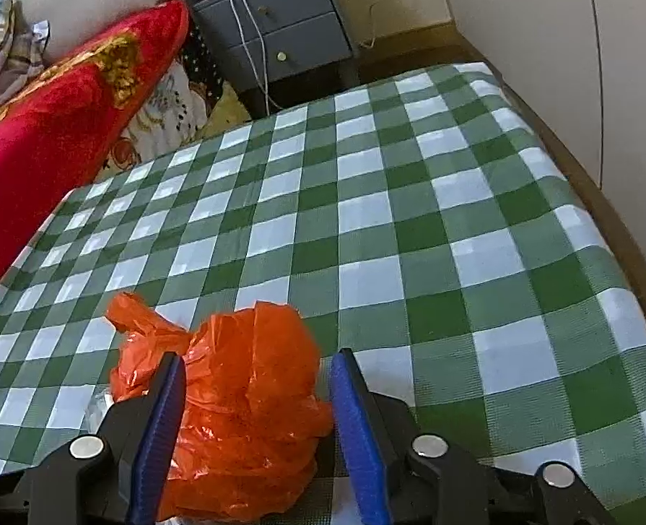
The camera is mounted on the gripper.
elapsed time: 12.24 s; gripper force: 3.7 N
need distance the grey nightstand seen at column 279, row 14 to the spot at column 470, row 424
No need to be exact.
about 996 mm
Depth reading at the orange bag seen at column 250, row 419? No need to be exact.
about 116 mm
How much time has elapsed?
12.24 s
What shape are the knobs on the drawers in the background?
The knobs are round.
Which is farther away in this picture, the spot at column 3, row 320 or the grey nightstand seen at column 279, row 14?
the grey nightstand seen at column 279, row 14
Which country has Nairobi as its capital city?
Kenya
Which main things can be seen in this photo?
A crumpled plastic bag, a checked cloth, cushions, a set of drawers and two gripper fingers are in view.
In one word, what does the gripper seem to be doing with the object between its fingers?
Grasping
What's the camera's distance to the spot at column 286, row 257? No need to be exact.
about 260 mm
